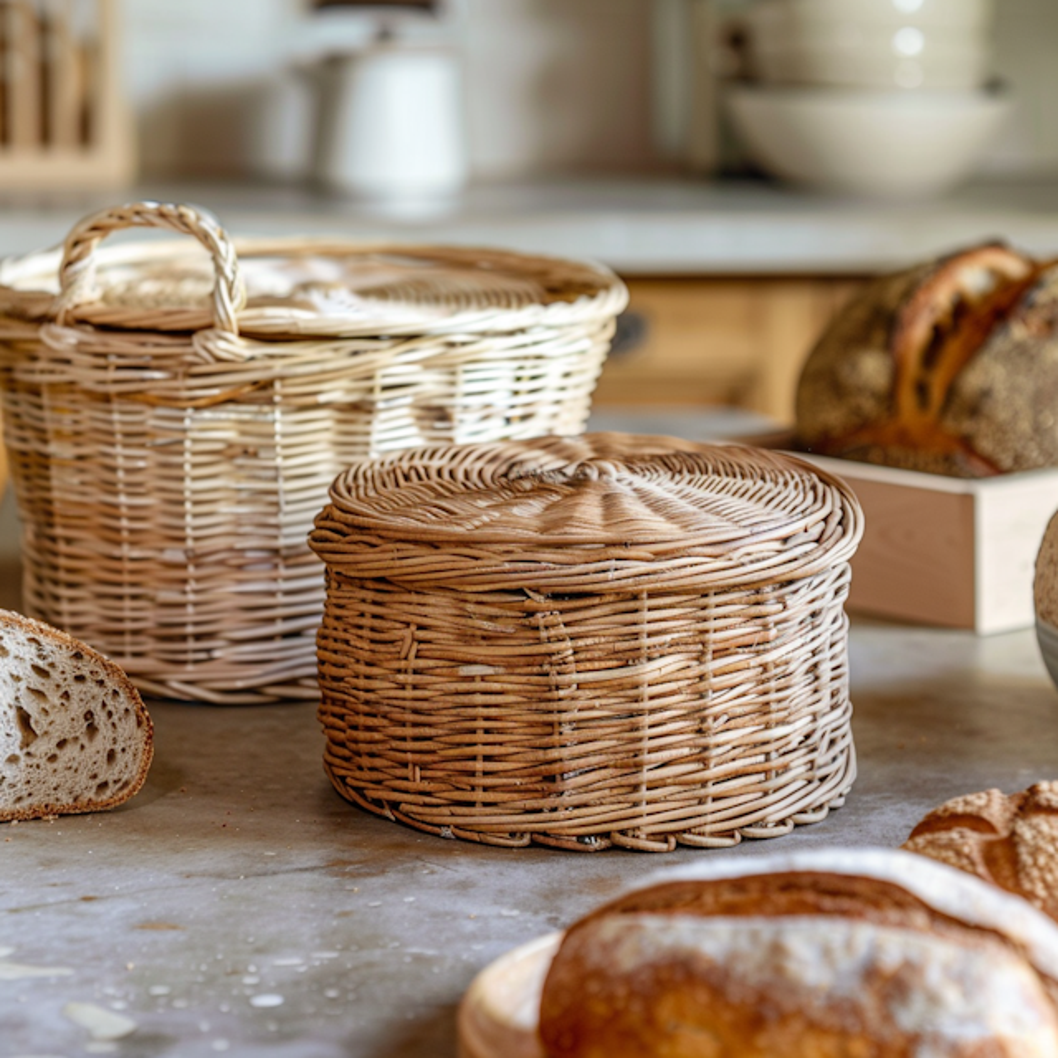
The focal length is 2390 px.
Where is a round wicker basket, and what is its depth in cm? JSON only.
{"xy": [589, 642], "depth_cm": 107.5}
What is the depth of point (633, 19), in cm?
254.5
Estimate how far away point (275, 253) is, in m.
1.42
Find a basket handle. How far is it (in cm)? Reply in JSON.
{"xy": [151, 219], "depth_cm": 119.1}
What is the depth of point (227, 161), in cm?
251.7
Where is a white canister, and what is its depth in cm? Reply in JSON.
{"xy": [392, 123], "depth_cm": 220.9}
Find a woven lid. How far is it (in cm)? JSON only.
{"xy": [589, 513], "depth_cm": 109.5}
